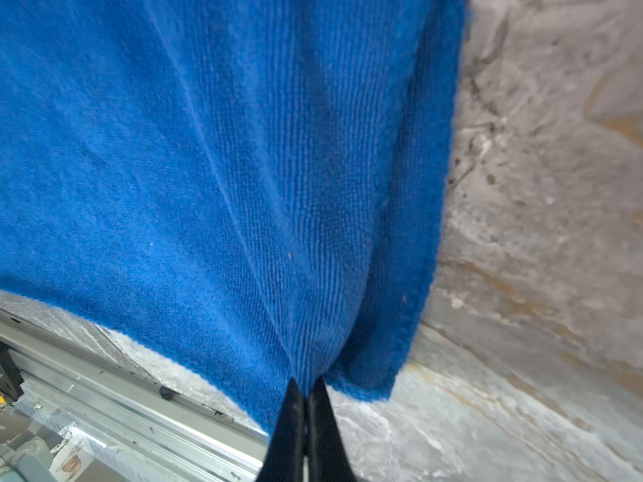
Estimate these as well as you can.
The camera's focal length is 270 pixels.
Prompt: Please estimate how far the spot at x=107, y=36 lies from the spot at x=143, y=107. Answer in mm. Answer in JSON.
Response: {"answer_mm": 21}

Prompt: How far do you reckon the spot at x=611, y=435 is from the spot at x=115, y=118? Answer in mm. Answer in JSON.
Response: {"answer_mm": 189}

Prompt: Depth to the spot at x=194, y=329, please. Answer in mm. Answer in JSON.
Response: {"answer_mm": 126}

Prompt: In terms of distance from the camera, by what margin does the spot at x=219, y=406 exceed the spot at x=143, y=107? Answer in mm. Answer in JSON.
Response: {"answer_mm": 75}

